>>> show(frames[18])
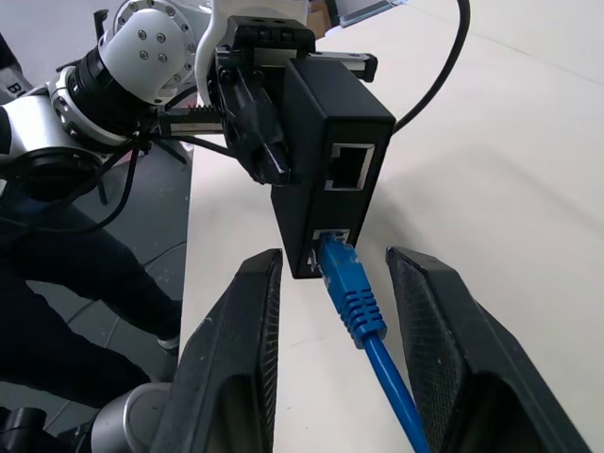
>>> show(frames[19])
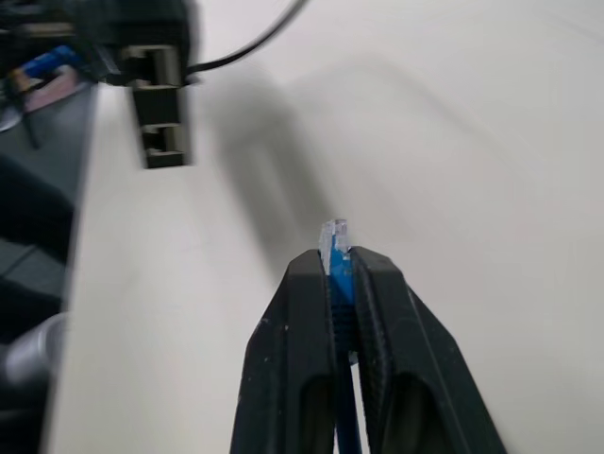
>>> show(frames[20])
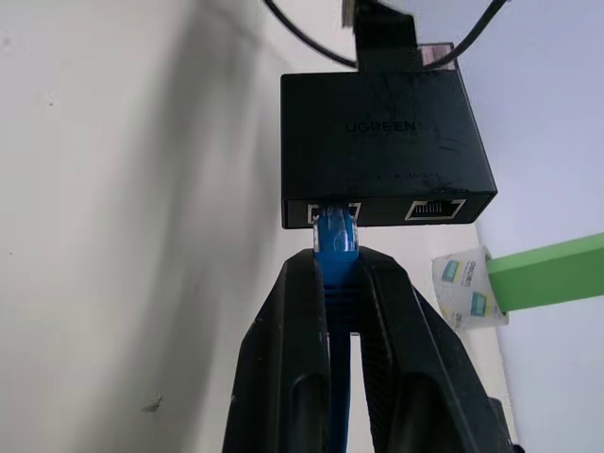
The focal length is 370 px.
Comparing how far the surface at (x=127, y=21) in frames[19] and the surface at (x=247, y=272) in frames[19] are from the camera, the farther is the surface at (x=247, y=272) in frames[19].
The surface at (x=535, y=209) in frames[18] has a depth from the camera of 0.25 m.
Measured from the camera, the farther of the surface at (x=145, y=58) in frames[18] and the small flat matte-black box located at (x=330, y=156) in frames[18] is the surface at (x=145, y=58) in frames[18].
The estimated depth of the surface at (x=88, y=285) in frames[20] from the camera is 0.10 m.
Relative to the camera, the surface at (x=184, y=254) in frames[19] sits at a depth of 0.24 m.
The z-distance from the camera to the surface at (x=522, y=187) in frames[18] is 0.27 m.
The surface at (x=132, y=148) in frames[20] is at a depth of 0.13 m.
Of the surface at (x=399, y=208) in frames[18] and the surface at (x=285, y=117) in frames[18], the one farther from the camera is the surface at (x=399, y=208) in frames[18].
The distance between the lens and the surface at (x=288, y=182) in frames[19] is 0.25 m.
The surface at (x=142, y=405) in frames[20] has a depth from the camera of 0.11 m.
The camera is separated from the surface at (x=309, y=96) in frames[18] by 0.12 m.
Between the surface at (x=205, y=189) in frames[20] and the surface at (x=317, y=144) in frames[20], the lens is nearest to the surface at (x=317, y=144) in frames[20].
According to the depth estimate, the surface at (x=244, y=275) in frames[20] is 0.16 m from the camera.
